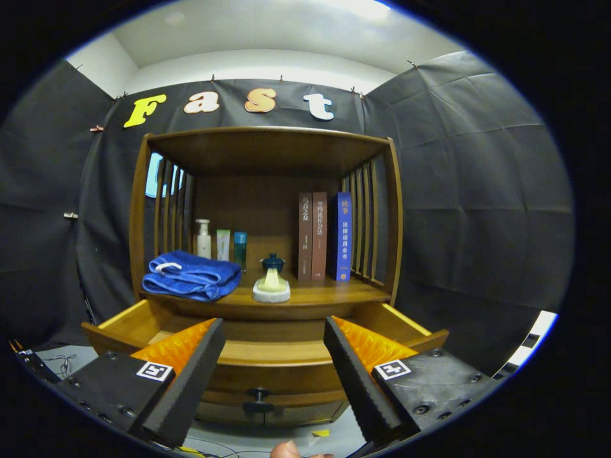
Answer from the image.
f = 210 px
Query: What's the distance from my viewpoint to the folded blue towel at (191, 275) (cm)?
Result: 35.4
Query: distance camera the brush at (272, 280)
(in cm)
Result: 37.8
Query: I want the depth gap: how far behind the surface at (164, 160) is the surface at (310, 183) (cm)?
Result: 30.4
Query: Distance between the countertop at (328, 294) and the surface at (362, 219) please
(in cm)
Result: 27.7
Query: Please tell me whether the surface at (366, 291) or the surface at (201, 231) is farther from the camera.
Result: surface at (201, 231)
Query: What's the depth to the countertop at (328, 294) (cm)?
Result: 42.5
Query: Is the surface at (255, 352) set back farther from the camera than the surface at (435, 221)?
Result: no
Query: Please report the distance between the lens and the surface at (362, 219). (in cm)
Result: 58.9
